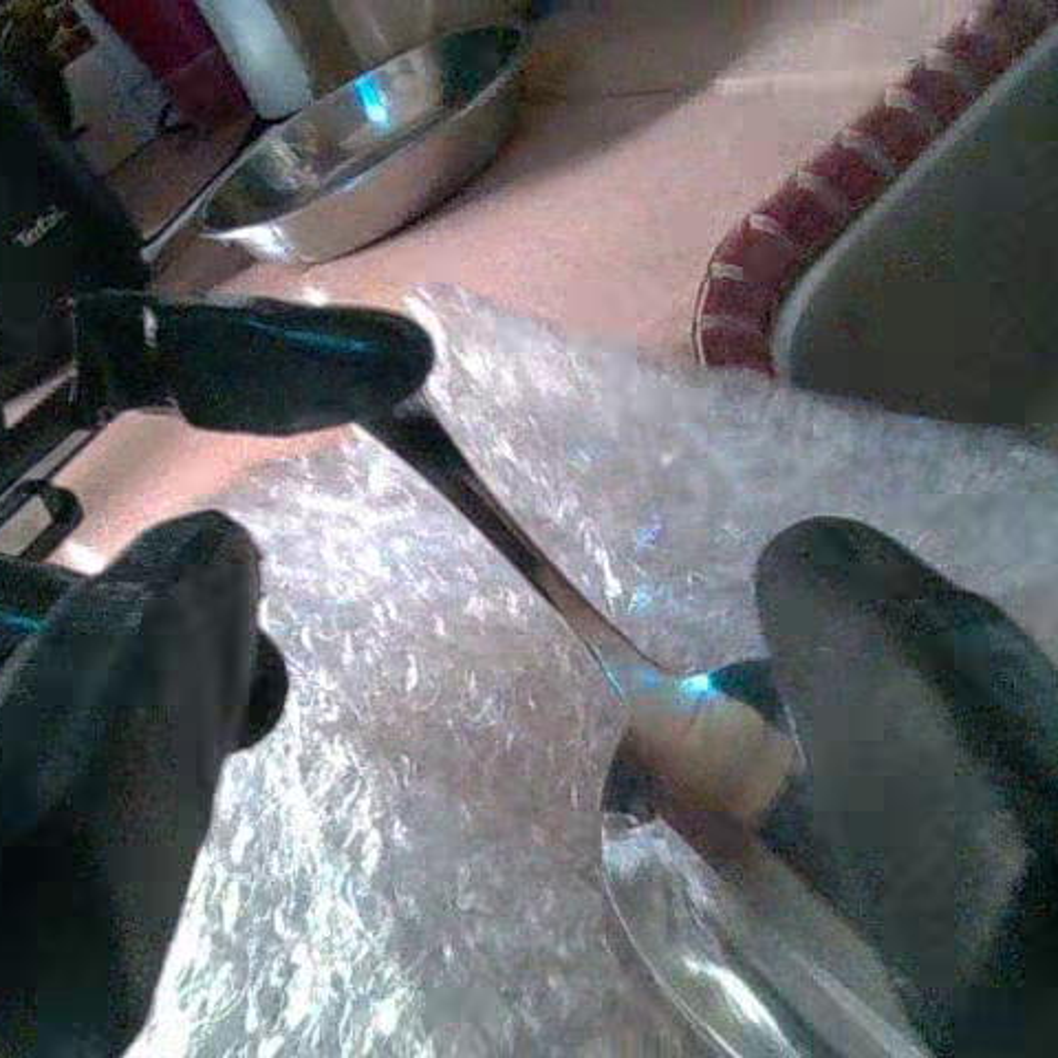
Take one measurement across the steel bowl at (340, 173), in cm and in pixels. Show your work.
Actual size ~ 12.8 cm
Opposite edges: (228, 239), (519, 69)
Size in the image = sqrt((519 - 228)**2 + (239 - 69)**2) = 337 px
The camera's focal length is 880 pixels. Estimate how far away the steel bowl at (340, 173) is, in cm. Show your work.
Depth = focal length * actual size / size in the image = 880 * 12.8 / 337 = 33.4 cm
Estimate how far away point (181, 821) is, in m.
0.076
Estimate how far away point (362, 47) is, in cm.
43.3
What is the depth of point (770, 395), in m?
0.136
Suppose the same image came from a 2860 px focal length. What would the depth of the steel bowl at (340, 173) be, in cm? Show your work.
Depth = focal length * actual size / size in the image = 2860 * 12.8 / 337 = 108.6 cm
